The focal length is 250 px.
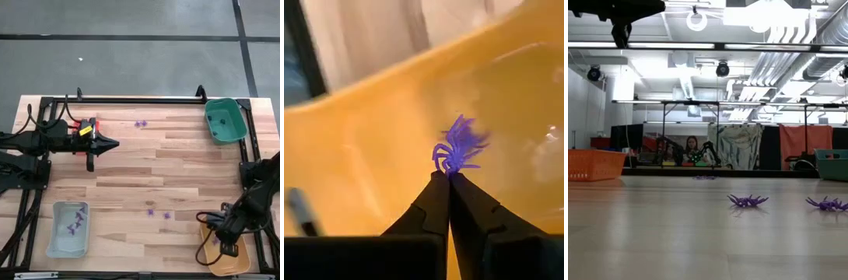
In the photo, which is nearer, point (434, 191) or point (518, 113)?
point (434, 191)

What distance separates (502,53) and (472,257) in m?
0.12

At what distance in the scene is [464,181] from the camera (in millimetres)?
93

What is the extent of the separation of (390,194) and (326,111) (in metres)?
0.08

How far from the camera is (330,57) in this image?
0.652ft

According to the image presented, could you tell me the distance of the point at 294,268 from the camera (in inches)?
1.40

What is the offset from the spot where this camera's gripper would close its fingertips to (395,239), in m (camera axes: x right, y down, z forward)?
(-0.016, -0.005, -0.074)

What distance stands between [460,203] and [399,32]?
0.14 m

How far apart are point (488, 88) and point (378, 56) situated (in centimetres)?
8.2

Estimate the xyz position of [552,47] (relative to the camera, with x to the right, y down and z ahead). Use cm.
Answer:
(7.4, -5.3, 14.3)

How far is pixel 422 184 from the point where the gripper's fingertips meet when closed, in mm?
90

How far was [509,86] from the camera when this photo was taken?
157 mm

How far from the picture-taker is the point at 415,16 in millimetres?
166

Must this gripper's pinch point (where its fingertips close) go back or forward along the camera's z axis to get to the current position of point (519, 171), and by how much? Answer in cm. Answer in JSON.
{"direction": "forward", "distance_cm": 6.1}

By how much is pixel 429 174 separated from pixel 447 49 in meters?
0.09

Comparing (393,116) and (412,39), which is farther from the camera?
(393,116)

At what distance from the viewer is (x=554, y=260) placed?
0.113ft

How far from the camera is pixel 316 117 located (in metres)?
0.17

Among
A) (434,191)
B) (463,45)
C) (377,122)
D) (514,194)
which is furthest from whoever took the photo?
(377,122)

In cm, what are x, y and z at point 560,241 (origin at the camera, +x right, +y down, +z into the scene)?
(1.9, 1.4, 3.4)

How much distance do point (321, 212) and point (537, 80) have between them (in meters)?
0.17

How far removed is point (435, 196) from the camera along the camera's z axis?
7.9 cm

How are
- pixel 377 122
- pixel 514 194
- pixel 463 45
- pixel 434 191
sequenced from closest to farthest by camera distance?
1. pixel 434 191
2. pixel 463 45
3. pixel 514 194
4. pixel 377 122

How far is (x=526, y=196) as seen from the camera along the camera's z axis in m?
0.17

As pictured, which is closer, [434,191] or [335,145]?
[434,191]

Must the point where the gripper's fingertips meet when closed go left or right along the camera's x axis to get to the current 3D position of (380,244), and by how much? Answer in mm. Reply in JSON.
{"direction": "left", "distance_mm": 18}

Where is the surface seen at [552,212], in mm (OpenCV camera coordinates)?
(87, 50, 170)
